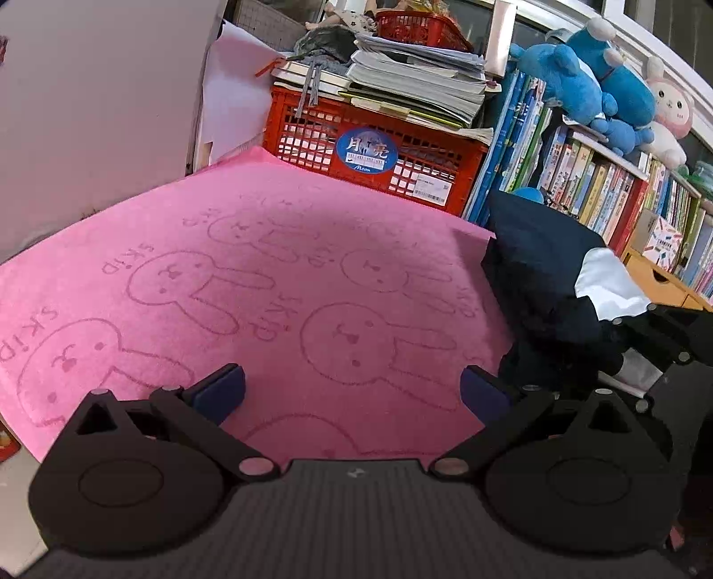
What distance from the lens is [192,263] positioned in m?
0.221

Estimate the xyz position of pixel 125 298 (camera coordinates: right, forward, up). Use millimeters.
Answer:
(-143, 171, -5)

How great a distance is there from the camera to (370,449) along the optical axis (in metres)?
0.138

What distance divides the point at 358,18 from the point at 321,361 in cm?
63.2

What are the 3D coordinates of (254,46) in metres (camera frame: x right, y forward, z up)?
(-0.147, 0.369, 0.350)

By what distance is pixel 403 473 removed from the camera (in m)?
0.059

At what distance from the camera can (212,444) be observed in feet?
0.215

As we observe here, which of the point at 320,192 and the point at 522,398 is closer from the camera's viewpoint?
the point at 522,398

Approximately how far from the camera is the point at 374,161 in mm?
520

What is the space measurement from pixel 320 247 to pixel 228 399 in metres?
0.194

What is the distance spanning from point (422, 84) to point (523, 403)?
455mm

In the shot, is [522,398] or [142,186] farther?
[142,186]

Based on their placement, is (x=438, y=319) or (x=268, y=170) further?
(x=268, y=170)

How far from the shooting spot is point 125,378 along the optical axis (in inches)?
5.03

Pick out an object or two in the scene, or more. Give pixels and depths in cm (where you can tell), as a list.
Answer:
- bookshelf (624,187): 47.3 cm
- pink rabbit-print towel (250,276): 22.7 cm
- dark navy garment (548,290)

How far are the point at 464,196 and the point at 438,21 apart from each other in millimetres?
319

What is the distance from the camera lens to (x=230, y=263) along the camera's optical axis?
0.768 ft

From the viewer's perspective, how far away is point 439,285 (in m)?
0.293
